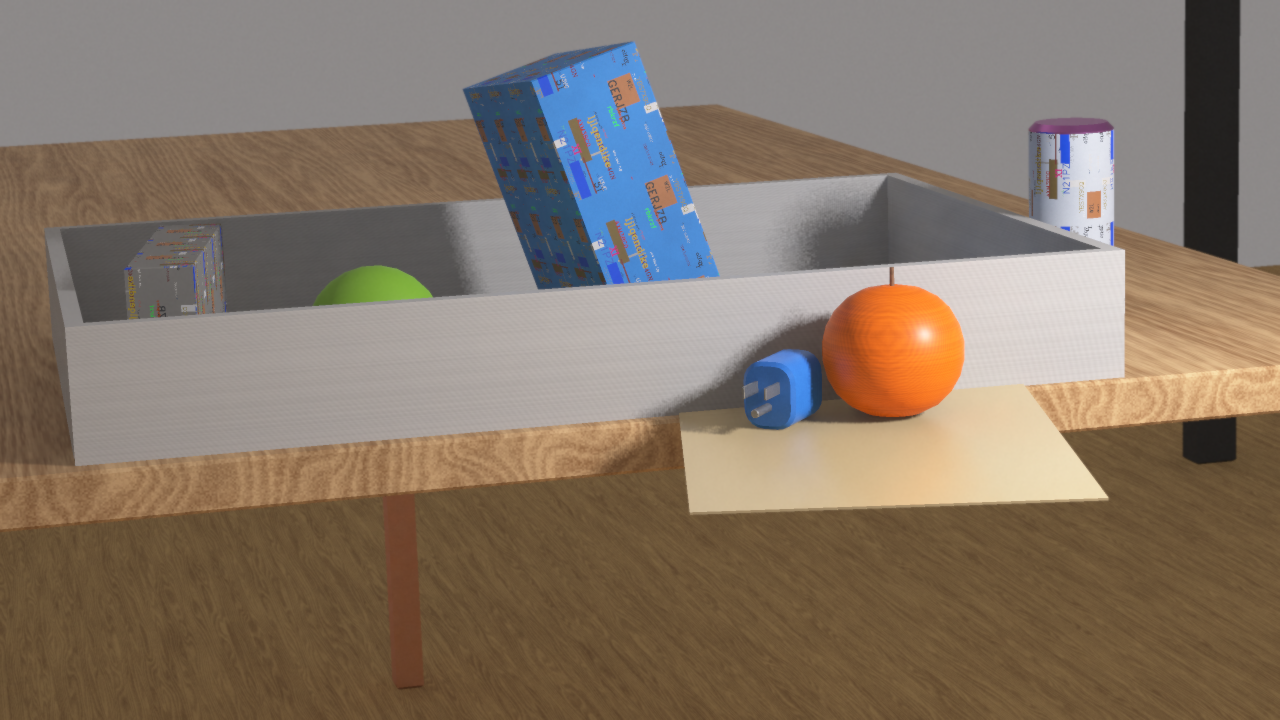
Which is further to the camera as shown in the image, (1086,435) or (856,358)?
(1086,435)

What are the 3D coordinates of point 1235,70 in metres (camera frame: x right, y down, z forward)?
(1.016, -0.494, 4.588)

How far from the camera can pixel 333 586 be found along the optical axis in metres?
4.117

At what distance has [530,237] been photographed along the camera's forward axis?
1695 mm

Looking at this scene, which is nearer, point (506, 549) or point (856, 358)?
point (856, 358)

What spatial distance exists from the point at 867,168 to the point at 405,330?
117.4 centimetres

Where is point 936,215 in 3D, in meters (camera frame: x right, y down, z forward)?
(0.202, -0.098, 1.828)

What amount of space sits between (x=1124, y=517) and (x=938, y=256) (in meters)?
2.623

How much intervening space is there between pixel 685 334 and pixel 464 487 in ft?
0.492

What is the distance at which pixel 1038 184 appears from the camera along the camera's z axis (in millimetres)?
1678

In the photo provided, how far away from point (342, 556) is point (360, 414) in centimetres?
286.2

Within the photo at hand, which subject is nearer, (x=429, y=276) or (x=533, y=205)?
(x=533, y=205)

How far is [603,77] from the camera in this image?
5.003 ft

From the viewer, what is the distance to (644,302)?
4.881 feet

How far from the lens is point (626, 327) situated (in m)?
1.488

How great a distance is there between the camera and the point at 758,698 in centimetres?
351.7

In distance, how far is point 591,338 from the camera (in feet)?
4.869
